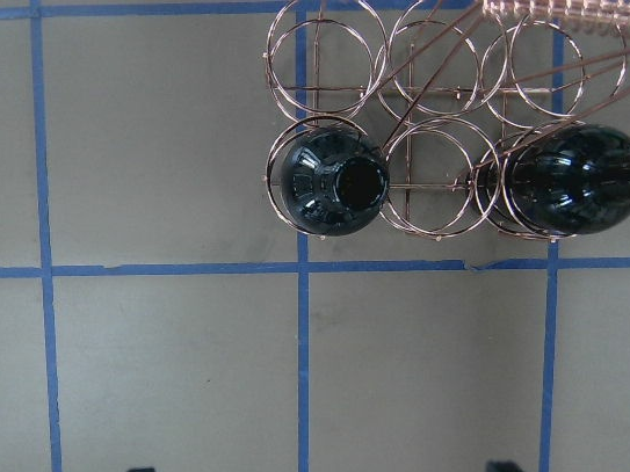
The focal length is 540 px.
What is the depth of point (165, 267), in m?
0.505
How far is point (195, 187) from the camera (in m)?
0.498
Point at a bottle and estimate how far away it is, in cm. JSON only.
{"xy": [333, 171], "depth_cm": 25.4}
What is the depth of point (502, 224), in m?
0.477
